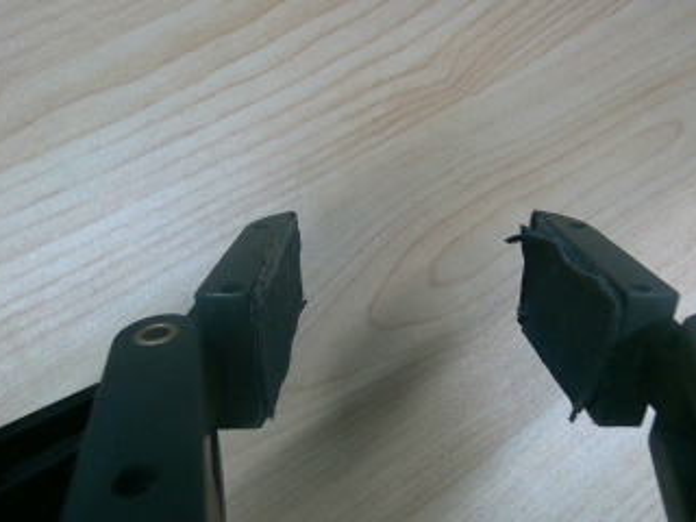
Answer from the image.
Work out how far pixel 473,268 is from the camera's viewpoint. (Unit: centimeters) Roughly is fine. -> 14 cm
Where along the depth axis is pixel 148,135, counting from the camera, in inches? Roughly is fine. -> 6 in
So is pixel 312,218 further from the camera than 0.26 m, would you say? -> no
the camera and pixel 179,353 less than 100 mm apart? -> yes
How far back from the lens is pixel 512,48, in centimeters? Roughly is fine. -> 16 cm
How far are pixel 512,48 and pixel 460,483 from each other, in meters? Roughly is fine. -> 0.14 m
